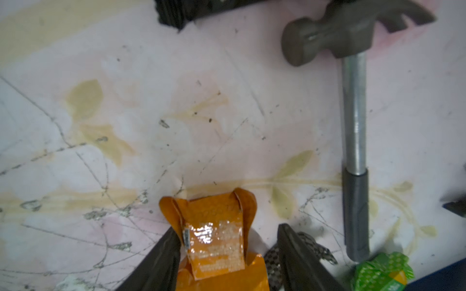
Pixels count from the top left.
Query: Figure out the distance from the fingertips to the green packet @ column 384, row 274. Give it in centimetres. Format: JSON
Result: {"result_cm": 14.9}
